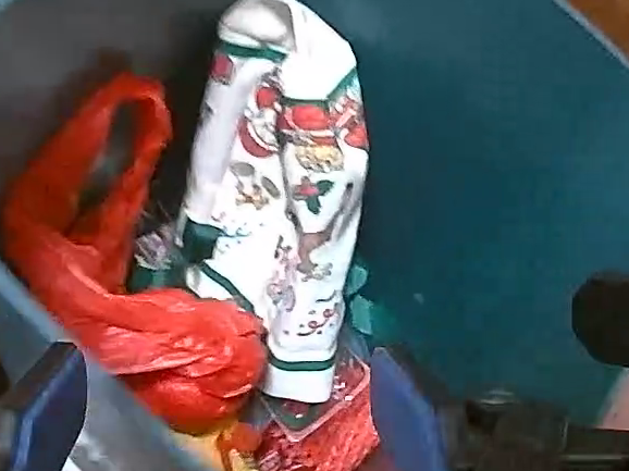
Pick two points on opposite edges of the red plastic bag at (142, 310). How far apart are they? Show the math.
Actual span ≈ 14.6 cm
Edges: (65, 124), (193, 431)
Span in the image = √((193 - 65)² + (431 - 124)²) = 333 px
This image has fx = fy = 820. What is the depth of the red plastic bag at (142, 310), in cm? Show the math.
Depth = focal length · actual span / span in the image = 820 · 14.6 / 333 = 36.0 cm
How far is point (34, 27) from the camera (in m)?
0.26
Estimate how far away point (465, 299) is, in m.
0.41
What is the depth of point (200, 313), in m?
0.35
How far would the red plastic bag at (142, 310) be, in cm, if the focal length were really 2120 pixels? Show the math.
Depth = focal length · actual span / span in the image = 2120 · 14.6 / 333 = 92.9 cm
